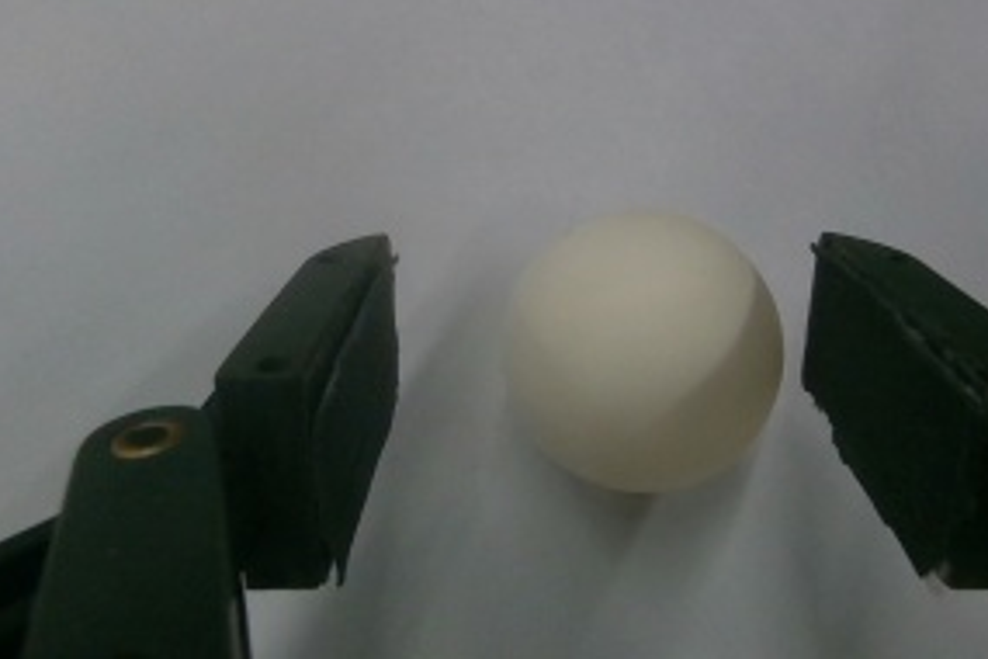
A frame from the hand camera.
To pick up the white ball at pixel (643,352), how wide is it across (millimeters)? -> About 33 mm, judging by the image.
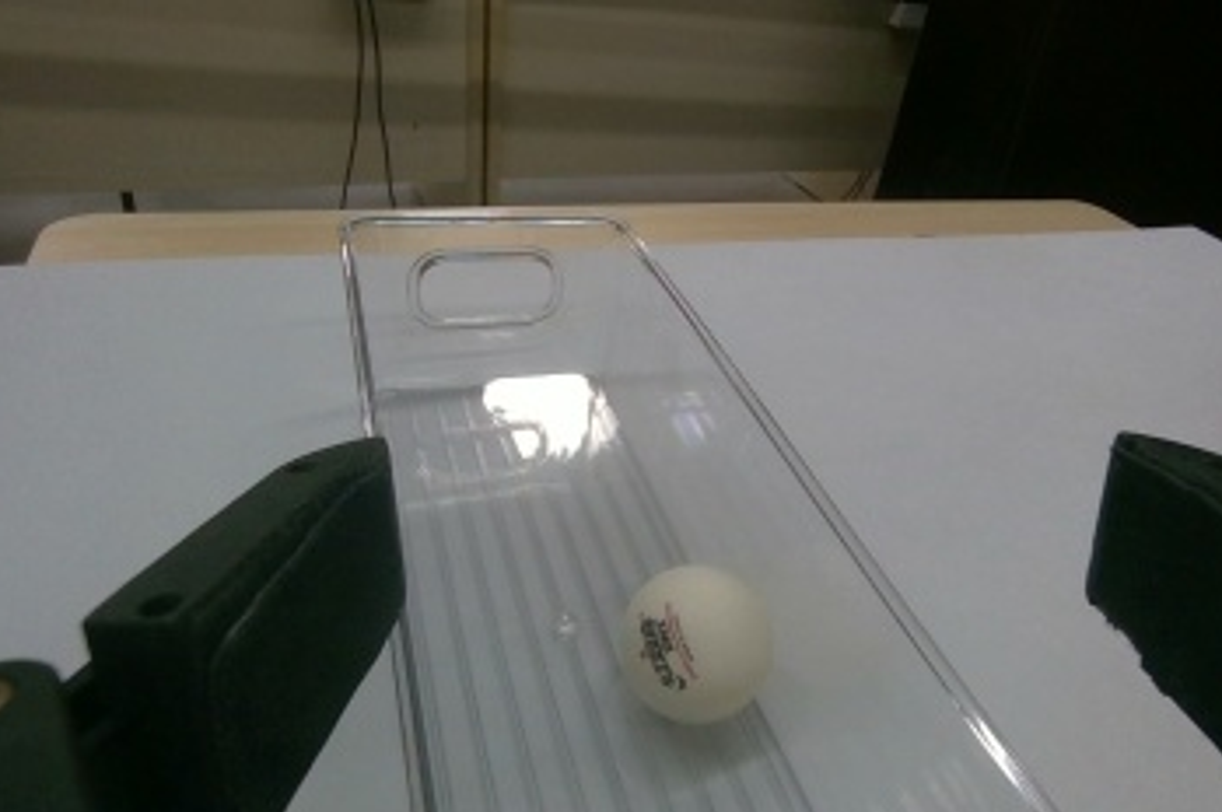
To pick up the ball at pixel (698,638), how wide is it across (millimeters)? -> About 38 mm, judging by the image.
